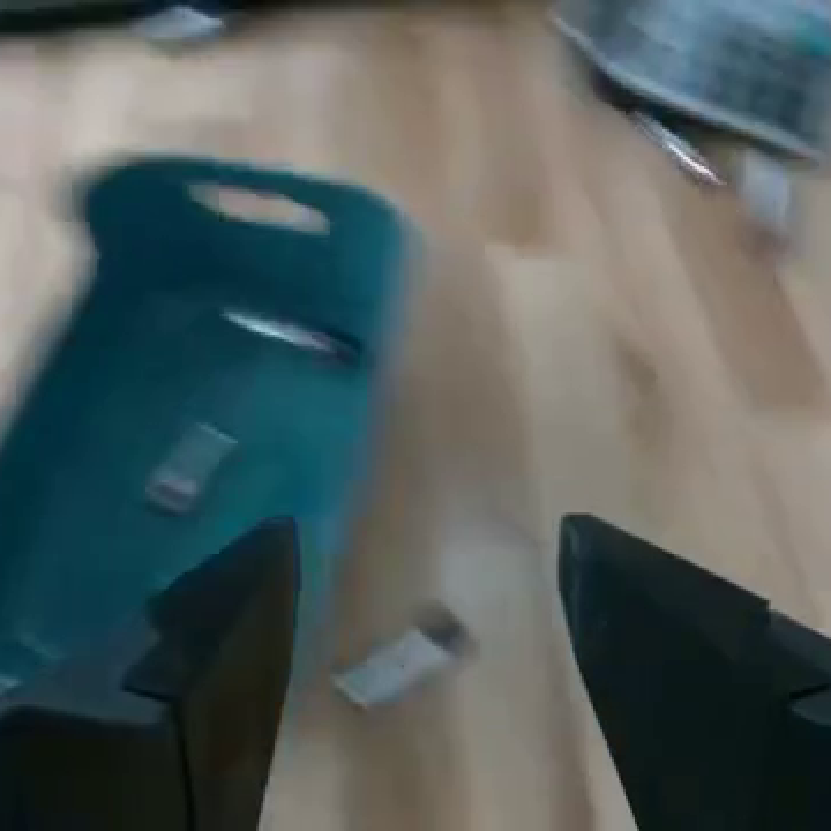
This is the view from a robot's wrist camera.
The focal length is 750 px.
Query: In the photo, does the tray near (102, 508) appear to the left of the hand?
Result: yes
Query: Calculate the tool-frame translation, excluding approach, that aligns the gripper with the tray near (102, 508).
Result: It's 0.124 metres to the left and 0.085 metres down in the gripper's frame.
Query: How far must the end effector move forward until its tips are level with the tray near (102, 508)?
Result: 0.185 metres along the approach axis.
